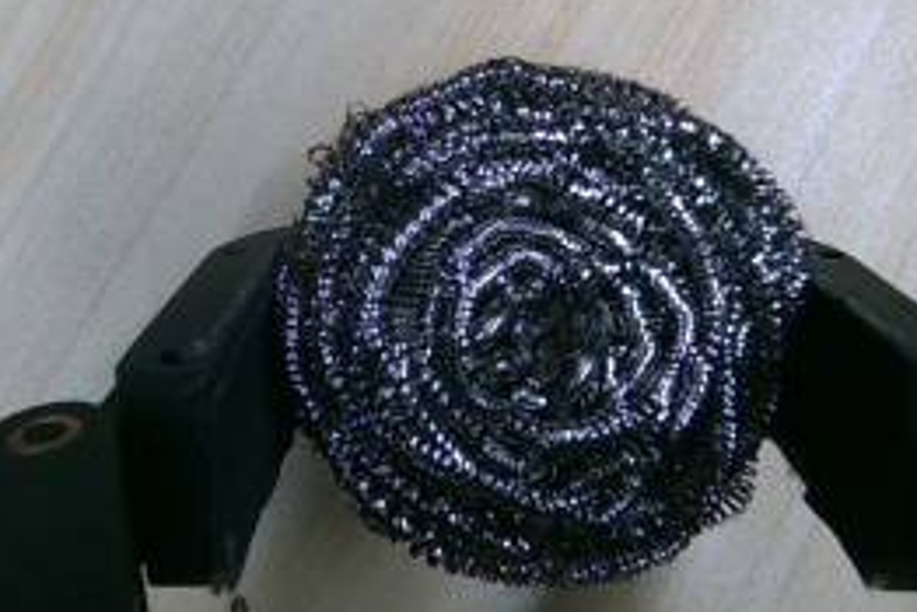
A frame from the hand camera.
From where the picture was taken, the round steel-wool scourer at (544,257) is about 8 centimeters away.
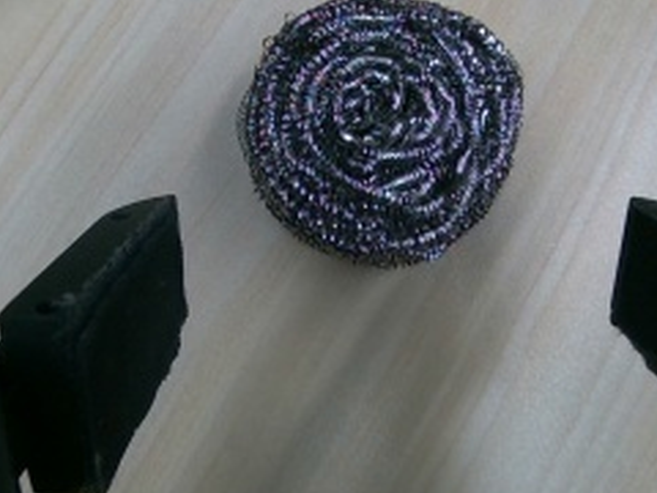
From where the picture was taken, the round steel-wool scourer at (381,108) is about 11 centimeters away.
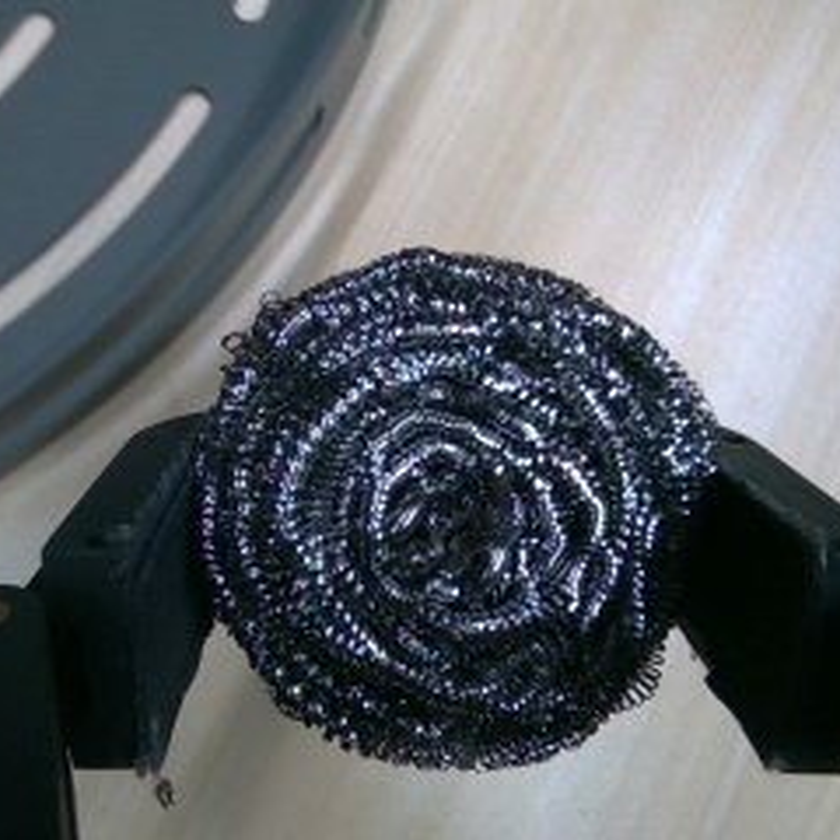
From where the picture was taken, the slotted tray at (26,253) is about 17 centimeters away.
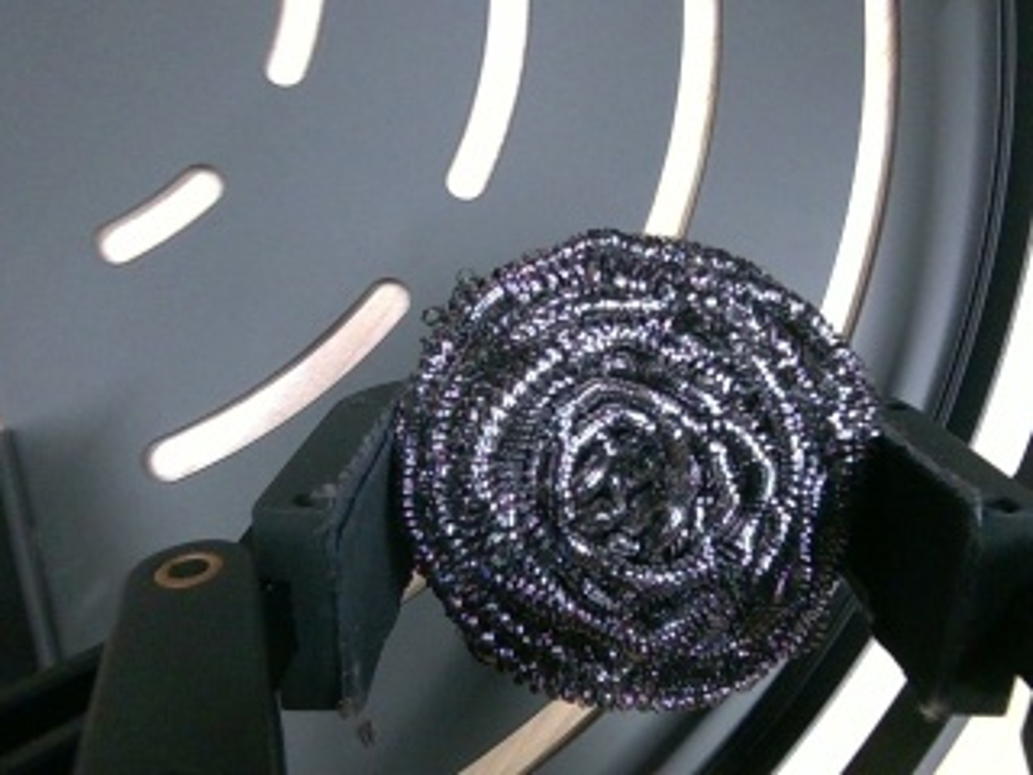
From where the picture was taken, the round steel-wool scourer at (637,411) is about 8 centimeters away.
